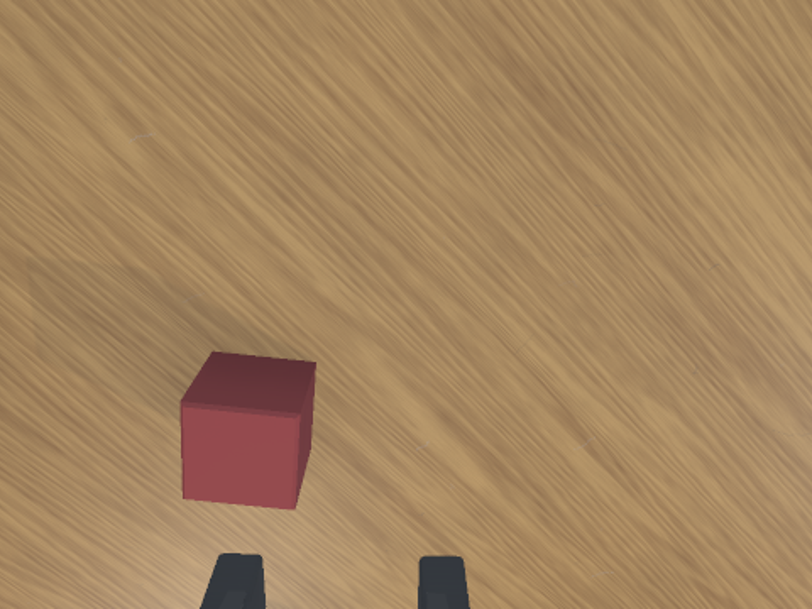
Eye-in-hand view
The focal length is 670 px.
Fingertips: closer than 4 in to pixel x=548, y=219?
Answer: no
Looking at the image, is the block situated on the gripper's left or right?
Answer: left
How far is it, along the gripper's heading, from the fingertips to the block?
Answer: 3.8 in
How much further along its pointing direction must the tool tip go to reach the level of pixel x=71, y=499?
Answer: 5.7 in
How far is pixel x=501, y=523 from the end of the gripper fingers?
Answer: 7.0 in
